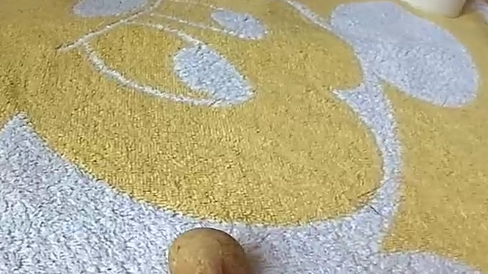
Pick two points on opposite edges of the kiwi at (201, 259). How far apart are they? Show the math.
Physical size: about 3.0 cm
Edge pixels: (168, 262), (249, 256)
Apparent size = sqrt((249 - 168)^2 + (262 - 256)^2) = 81 px
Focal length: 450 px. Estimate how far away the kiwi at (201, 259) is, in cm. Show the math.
Depth = focal length * physical size / apparent size = 450 * 3.0 / 81 = 16.7 cm
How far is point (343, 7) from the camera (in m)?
0.357
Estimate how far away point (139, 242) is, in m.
0.184
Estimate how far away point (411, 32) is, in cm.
33.9
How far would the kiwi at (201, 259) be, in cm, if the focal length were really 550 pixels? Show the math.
Depth = focal length * physical size / apparent size = 550 * 3.0 / 81 = 20.4 cm
